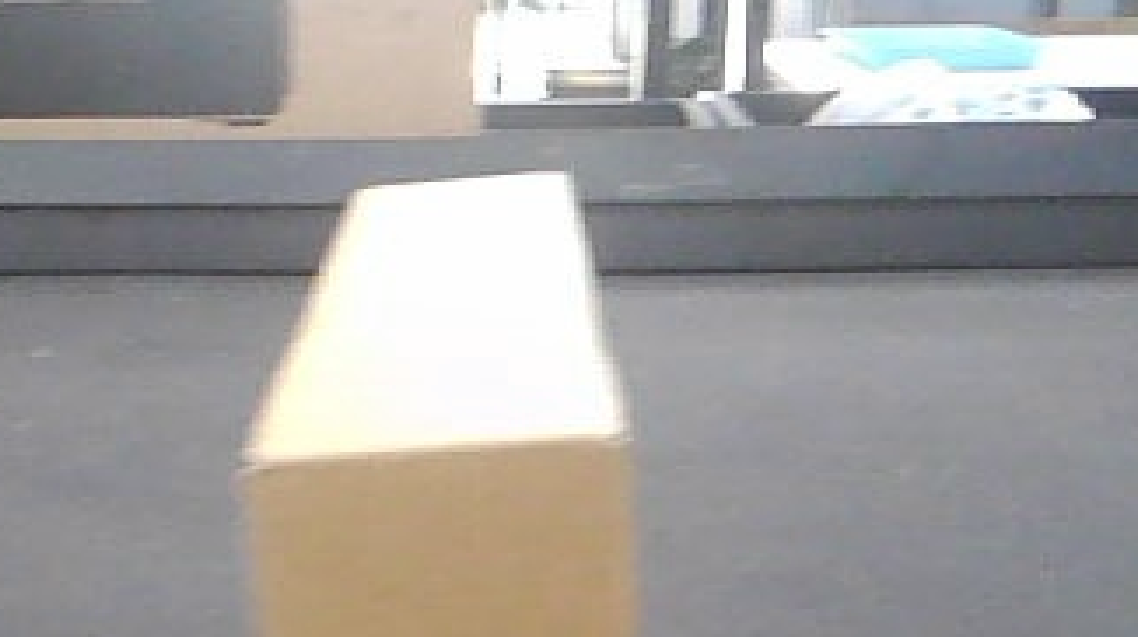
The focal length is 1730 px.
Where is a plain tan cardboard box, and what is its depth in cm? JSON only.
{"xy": [439, 449], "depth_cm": 25.5}
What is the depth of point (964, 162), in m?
0.983
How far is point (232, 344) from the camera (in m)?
0.881
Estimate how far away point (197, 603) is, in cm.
58.0
